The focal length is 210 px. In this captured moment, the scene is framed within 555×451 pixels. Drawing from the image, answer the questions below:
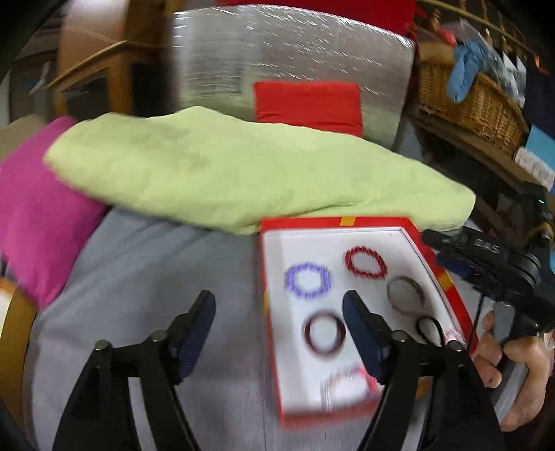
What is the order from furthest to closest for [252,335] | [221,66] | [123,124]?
[221,66], [123,124], [252,335]

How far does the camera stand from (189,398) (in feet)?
0.486

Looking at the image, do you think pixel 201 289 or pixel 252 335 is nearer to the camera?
pixel 252 335

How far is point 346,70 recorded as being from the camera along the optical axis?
60.8 centimetres

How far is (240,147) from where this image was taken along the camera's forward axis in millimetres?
338

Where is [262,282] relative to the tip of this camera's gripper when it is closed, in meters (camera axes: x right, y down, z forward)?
(-0.017, 0.017, 0.112)

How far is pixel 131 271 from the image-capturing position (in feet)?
0.813

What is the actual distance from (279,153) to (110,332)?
0.367 m

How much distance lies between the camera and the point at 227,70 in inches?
24.16

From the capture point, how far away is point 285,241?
0.313 m

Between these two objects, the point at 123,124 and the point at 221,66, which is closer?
the point at 123,124

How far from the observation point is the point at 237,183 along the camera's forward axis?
28.6 cm

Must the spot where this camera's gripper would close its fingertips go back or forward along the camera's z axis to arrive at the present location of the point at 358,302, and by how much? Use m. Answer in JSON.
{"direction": "back", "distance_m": 0.035}

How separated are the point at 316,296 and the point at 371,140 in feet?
2.722

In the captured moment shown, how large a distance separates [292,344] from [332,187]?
235 mm

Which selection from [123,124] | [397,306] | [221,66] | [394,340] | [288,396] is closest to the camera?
[394,340]

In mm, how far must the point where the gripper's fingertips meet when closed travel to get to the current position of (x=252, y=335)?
110

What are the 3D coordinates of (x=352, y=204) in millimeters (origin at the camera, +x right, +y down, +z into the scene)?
(123, -54, 330)

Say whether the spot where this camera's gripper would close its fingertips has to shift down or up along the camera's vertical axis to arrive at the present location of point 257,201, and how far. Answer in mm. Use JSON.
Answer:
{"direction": "up", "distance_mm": 86}

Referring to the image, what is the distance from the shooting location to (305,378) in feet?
0.563

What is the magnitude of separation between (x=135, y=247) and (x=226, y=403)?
0.841 ft

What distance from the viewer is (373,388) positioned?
0.158 m

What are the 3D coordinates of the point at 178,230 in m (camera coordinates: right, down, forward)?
(-0.157, -0.012, 0.312)

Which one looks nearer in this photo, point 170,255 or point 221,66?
point 170,255

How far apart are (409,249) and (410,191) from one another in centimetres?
11.7

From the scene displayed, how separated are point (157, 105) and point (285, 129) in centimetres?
58.9

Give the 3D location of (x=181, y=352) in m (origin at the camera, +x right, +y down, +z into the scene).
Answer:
(-0.038, 0.046, 0.070)
